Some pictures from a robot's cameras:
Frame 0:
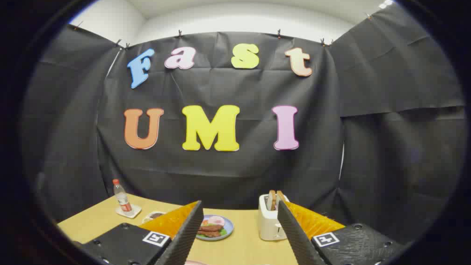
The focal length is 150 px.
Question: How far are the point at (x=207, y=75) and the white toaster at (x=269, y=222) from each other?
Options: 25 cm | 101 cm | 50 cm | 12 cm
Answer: 101 cm

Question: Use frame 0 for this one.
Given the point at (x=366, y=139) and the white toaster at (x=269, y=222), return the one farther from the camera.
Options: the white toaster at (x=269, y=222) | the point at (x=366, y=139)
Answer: the point at (x=366, y=139)

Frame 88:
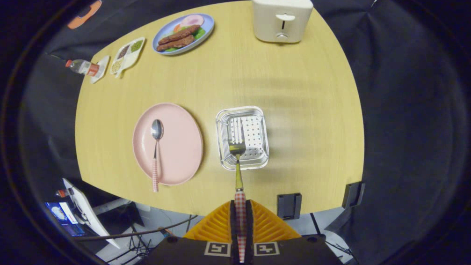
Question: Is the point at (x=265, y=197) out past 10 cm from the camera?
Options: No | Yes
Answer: Yes

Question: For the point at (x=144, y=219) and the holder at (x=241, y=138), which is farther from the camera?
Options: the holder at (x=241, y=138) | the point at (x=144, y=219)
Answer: the point at (x=144, y=219)

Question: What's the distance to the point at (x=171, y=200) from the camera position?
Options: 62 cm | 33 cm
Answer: 33 cm

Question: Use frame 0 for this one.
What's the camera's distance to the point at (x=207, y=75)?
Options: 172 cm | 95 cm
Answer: 95 cm

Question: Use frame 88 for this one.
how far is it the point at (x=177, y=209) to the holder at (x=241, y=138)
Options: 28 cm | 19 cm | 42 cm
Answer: 28 cm

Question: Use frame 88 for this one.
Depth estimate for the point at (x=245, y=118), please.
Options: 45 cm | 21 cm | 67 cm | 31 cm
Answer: 31 cm

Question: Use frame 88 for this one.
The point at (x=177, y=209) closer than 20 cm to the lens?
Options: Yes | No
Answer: No

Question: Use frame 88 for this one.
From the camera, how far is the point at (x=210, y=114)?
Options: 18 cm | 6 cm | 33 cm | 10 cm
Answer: 33 cm

